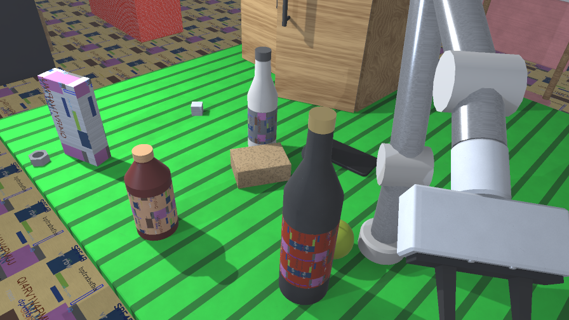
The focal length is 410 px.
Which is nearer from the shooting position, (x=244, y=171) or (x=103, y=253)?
(x=103, y=253)

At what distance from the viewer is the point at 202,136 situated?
3.044 feet

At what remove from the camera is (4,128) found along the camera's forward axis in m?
0.92

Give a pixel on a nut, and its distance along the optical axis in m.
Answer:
[39, 158], 0.815 m

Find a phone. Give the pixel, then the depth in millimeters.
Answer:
(352, 159), 871 millimeters

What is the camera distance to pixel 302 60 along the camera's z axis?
3.278ft

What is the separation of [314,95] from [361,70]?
0.14m

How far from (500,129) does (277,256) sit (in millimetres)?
408

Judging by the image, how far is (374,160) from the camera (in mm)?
871

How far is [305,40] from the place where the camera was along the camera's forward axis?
968 millimetres

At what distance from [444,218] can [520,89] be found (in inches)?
5.79

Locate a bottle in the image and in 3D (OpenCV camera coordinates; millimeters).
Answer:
[262, 101], at (-42, -111, 786)

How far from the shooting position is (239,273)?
638mm

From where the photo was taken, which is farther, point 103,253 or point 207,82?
point 207,82

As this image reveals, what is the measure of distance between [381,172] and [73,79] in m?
0.57

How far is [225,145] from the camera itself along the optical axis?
90.4 centimetres

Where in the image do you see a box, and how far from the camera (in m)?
[260, 165], 0.788 m

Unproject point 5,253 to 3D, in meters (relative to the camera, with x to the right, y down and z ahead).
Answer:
(-1.076, 0.361, 1.586)

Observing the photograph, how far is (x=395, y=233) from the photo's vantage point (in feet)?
2.10

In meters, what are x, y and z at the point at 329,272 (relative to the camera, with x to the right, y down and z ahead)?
(0.063, 0.158, 0.580)

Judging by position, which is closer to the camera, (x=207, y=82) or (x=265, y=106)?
(x=265, y=106)
